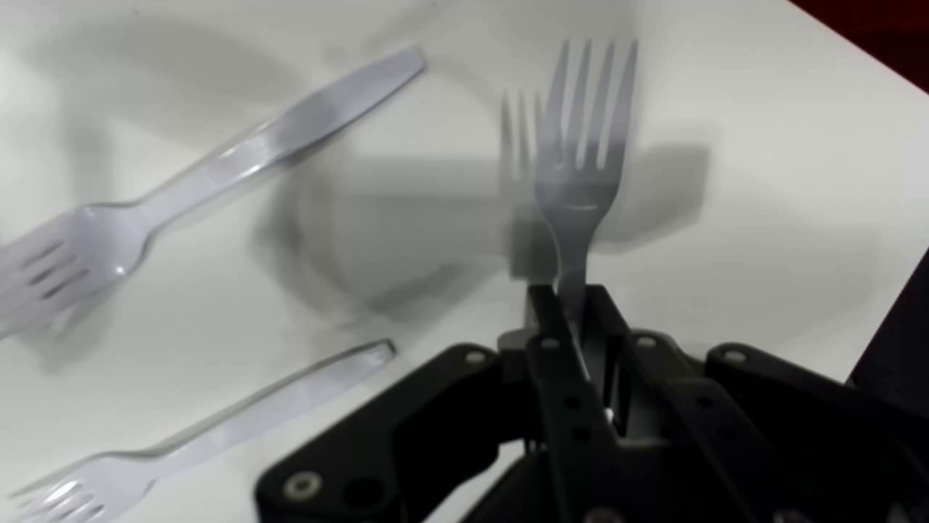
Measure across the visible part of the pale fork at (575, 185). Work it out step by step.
Real span ~ 2.8 cm
Opposite edges: (535, 180), (617, 192)
Span in the image = sqrt((617 - 535)**2 + (192 - 180)**2) = 83 px
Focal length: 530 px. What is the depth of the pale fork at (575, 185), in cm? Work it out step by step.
Depth = focal length * real span / span in the image = 530 * 2.8 / 83 = 17.9 cm
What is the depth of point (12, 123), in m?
0.160
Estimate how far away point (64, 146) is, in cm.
16.4
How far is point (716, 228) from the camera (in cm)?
21.0
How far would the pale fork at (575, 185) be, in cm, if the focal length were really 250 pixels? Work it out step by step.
Depth = focal length * real span / span in the image = 250 * 2.8 / 83 = 8.4 cm
